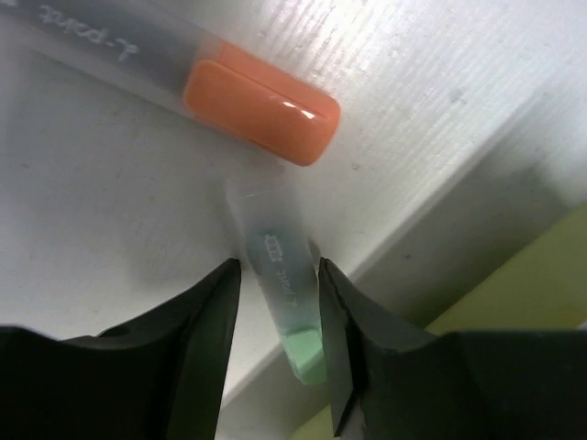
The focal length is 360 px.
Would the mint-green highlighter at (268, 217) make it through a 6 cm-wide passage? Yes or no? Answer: Yes.
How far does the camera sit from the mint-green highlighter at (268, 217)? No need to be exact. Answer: Somewhere near 14 cm.
